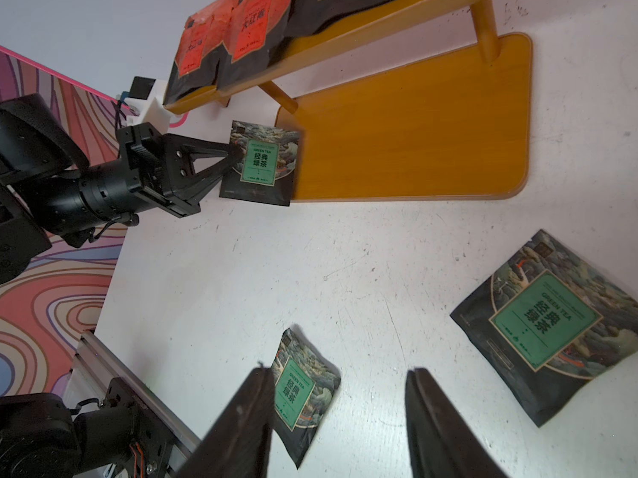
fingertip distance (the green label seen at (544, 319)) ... 0.159m
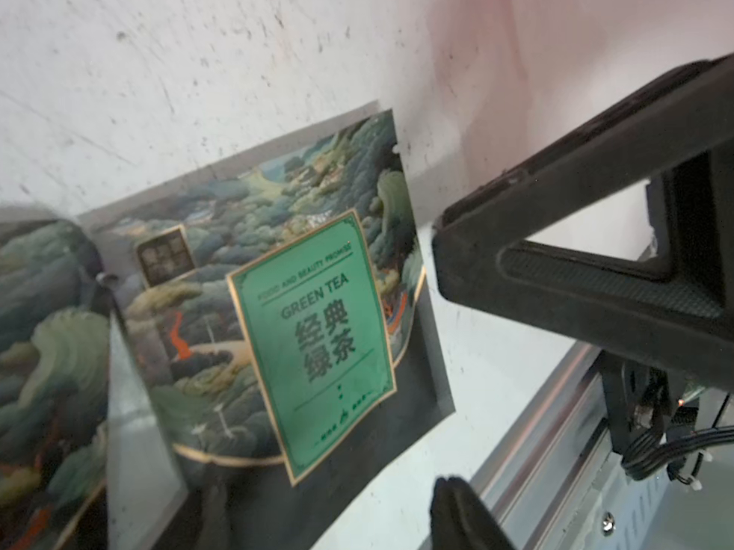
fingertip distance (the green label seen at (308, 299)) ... 0.041m
